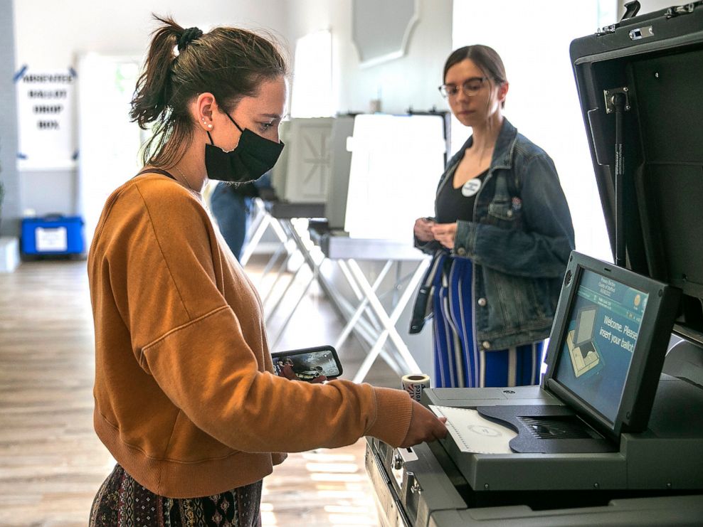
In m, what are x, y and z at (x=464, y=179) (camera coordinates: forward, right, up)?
(2.35, 0.32, 0.24)

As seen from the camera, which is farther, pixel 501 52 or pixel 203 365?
pixel 501 52

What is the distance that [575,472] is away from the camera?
93 centimetres

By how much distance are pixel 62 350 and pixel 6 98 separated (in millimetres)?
4901

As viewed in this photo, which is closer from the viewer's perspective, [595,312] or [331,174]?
[595,312]

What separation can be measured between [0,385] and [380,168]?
2487 mm

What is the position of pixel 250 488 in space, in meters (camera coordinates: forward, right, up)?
(1.22, -0.15, -0.33)

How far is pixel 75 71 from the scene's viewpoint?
29.6 ft

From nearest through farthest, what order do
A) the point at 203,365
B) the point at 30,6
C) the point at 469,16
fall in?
the point at 203,365 < the point at 469,16 < the point at 30,6

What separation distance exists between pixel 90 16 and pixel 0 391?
5.82m

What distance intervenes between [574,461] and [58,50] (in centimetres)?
909

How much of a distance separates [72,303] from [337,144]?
3.49 m

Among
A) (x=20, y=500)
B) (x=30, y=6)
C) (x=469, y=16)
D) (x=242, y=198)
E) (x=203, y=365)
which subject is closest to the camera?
(x=203, y=365)

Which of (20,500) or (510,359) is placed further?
(20,500)

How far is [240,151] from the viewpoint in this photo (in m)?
1.16

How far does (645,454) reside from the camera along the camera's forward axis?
0.94 metres

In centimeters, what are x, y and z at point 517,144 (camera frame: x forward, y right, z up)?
(221, 44, 32)

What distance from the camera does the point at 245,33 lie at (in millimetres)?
1161

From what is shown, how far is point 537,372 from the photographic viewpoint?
2255mm

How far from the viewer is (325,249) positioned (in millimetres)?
3453

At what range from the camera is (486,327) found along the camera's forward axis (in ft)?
7.16

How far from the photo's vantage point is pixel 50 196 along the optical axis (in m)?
9.20

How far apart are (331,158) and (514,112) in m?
0.99
